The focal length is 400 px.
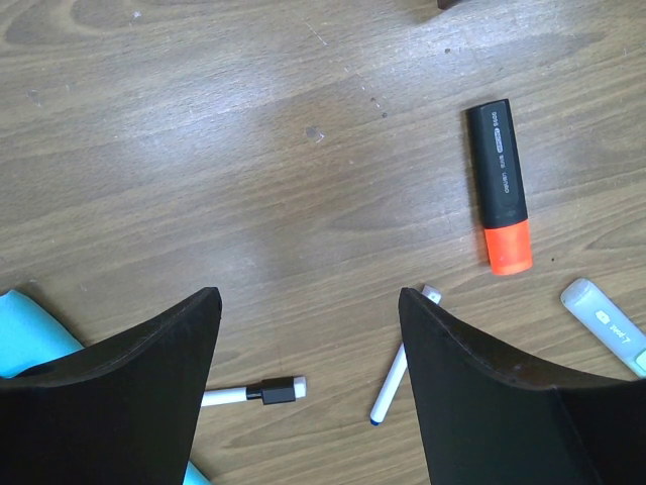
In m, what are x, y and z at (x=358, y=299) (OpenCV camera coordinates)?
(0.022, 0.035, 0.263)

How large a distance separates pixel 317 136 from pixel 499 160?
0.350ft

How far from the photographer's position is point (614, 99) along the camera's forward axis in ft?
0.78

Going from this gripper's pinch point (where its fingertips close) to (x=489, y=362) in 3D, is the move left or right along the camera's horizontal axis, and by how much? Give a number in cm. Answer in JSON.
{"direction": "right", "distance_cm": 3.9}

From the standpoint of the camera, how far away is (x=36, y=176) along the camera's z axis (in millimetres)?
221

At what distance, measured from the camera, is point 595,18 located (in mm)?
224

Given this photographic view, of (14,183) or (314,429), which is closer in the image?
(14,183)

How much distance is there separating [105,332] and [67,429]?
0.710ft

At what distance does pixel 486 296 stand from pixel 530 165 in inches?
3.57

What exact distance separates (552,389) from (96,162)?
24.3cm

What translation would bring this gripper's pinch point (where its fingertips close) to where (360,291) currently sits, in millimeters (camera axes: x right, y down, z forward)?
(30, 10, 112)

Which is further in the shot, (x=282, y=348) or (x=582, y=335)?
(x=582, y=335)

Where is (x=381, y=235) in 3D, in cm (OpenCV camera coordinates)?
(3.5, -0.7, 25.1)

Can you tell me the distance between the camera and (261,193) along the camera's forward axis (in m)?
0.24

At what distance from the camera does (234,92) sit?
0.22 meters

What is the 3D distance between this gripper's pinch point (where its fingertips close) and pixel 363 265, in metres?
0.11

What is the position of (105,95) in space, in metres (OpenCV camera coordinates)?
(-0.119, -0.082, 0.212)

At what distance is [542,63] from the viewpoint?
0.749ft

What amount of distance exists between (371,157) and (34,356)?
231mm

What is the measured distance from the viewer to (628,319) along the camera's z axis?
27.6 centimetres

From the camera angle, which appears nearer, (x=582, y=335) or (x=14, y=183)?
(x=14, y=183)

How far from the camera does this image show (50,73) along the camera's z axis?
0.21 meters

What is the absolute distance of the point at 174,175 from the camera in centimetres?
22.8

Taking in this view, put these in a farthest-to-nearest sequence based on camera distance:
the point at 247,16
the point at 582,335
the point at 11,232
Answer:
the point at 582,335, the point at 11,232, the point at 247,16

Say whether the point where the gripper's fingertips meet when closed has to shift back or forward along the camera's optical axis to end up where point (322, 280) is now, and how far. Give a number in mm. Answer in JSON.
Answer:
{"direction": "forward", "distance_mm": 107}

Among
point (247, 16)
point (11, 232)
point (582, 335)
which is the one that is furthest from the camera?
point (582, 335)

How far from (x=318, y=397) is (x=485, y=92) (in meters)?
0.23
